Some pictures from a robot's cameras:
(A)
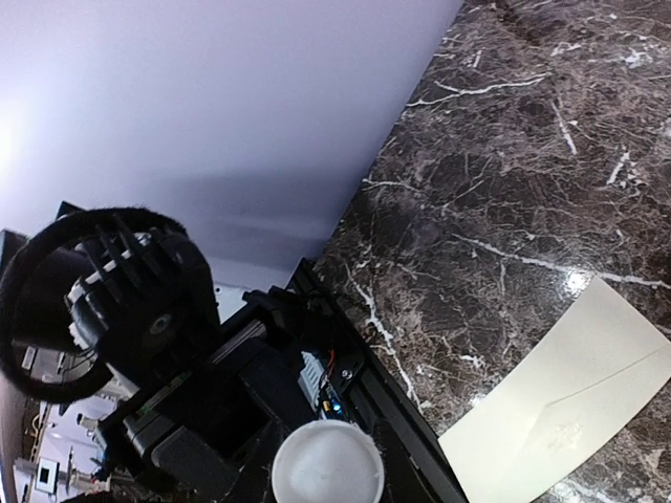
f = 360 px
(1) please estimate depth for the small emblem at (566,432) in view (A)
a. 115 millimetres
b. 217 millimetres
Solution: b
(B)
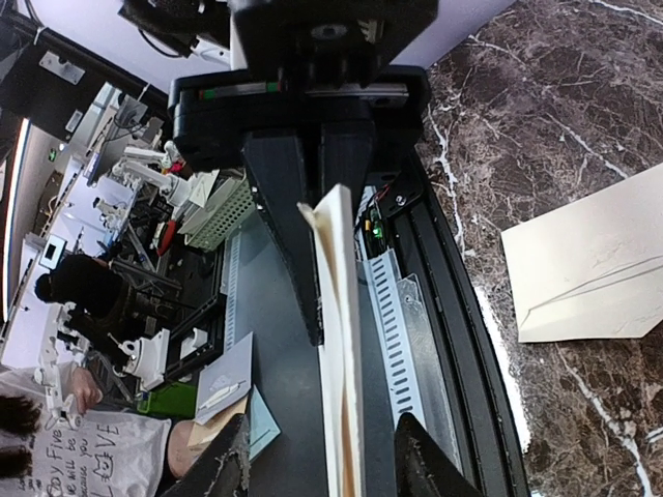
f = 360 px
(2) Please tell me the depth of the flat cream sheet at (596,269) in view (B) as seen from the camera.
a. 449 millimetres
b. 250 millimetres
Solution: b
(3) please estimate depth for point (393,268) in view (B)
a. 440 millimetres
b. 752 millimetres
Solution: a
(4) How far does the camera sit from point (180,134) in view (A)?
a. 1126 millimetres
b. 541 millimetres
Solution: b
